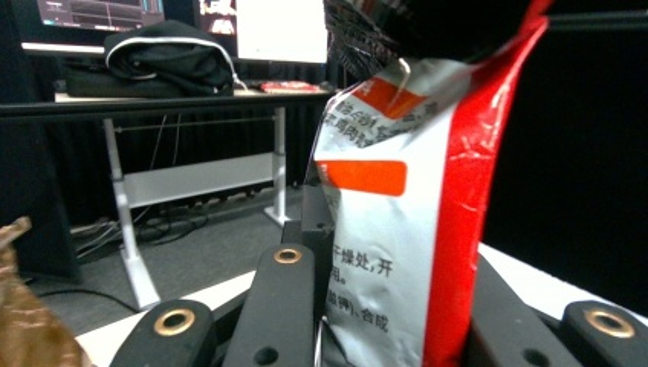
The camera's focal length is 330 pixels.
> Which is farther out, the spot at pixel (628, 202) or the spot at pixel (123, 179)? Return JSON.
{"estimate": "spot at pixel (123, 179)"}
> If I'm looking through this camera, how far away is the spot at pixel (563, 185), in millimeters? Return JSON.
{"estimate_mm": 1032}
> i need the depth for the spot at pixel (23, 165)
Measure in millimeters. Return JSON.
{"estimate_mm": 979}
